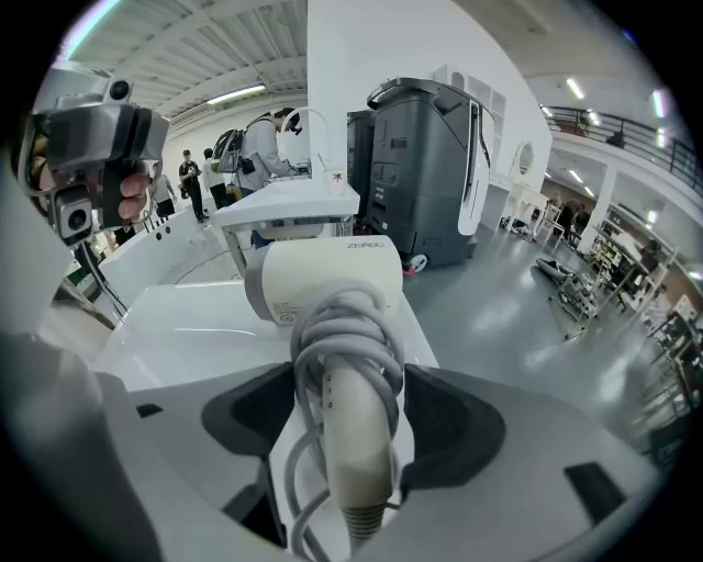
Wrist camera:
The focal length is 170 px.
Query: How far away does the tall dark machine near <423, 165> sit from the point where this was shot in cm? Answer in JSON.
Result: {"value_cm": 63}
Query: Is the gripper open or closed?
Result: The gripper is partly open, with its jaws on either side of the hair dryer's handle.
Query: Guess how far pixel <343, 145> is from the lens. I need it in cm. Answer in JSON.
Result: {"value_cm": 85}
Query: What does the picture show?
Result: A gripper is at the handle of a white hair dryer with its cord wrapped around it, over a white table in a large workshop-like room with people and machines in the background.
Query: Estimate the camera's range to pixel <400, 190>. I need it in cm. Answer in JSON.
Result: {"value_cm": 78}
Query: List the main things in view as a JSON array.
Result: ["hair dryer", "grey cord", "gripper", "white tables", "large dark grey machine", "people", "backpack", "ceiling lights", "railing"]
